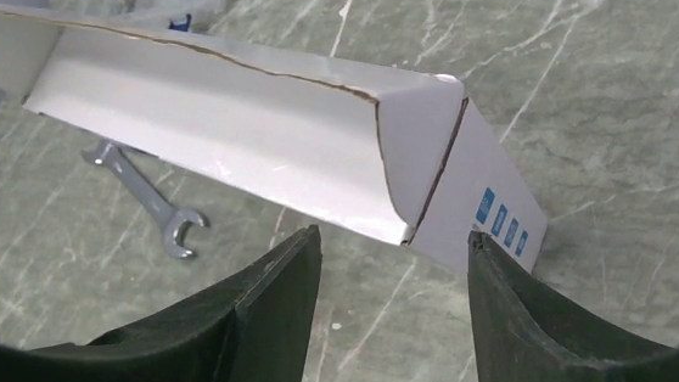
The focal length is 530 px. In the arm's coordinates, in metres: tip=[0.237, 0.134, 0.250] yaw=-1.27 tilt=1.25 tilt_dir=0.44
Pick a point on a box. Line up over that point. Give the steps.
Box: pixel (357, 140)
Going straight down, the gripper lands at: (542, 316)
Offset right in the picture ≈ -0.030 m
Offset up in the picture ≈ 0.050 m
Picture right, in the arm's axes = (cos(yaw), sin(yaw)) = (cos(-1.27), sin(-1.27)) = (0.296, -0.955)
Picture up, in the arm's axes = (-sin(yaw), cos(yaw)) = (0.955, 0.296)
Move = offset right × picture right + offset up × picture up = -0.030 × (0.296, -0.955) + 0.050 × (0.955, 0.296) = (0.039, 0.043) m
Goal = tip + move = (0.237, 0.134) + (0.039, 0.043) = (0.276, 0.177) m
Distance to move = √(0.039² + 0.043²) = 0.058 m
Lined up already (within 0.02 m)? 0.058 ≥ 0.02, so no
